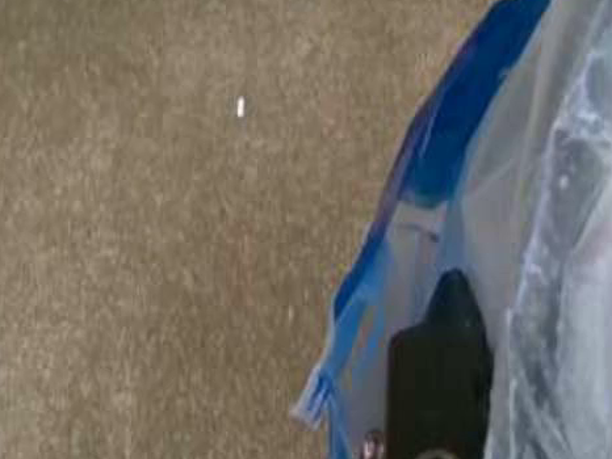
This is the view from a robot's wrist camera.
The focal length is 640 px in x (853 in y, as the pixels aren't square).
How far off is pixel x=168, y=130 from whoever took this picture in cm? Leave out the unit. 44.0
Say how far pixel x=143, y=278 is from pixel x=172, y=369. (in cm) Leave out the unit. 4.7
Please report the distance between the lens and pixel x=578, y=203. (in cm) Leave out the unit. 9.2
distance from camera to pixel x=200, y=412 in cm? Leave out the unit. 37.4
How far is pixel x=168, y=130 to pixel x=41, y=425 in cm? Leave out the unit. 15.6
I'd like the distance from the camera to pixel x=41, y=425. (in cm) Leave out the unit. 37.0
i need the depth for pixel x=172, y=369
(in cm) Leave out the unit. 38.3
